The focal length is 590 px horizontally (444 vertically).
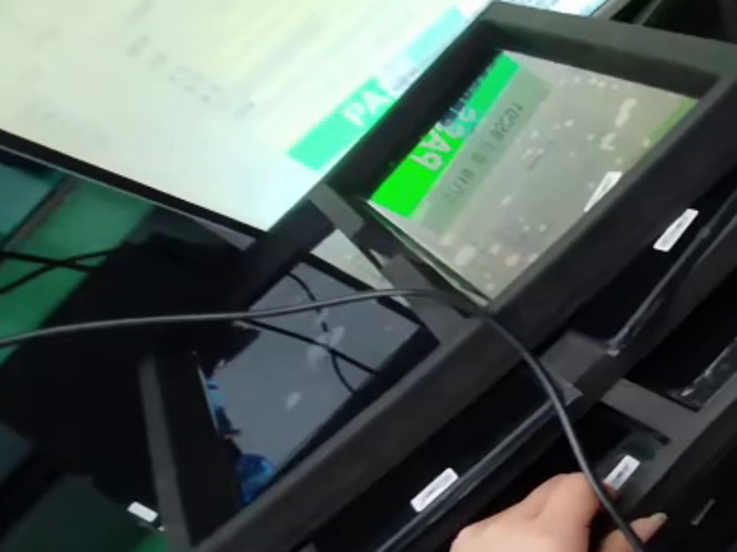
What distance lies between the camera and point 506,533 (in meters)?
0.221

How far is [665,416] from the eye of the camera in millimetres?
253

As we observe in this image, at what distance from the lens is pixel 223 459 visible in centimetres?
42.4

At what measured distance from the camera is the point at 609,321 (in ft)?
0.981

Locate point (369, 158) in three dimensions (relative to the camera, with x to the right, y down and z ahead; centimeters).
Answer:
(0.7, -11.0, 54.5)

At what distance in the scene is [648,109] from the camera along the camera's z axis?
0.324 metres

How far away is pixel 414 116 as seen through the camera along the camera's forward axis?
53.2cm

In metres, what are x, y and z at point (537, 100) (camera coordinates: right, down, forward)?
(0.124, -0.181, 0.529)

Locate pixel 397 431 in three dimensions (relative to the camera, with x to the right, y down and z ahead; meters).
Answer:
(0.004, 0.098, 0.323)

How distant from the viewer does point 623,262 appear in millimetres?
294

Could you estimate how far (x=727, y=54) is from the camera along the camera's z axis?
0.273 meters

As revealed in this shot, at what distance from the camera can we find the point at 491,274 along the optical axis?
0.344m
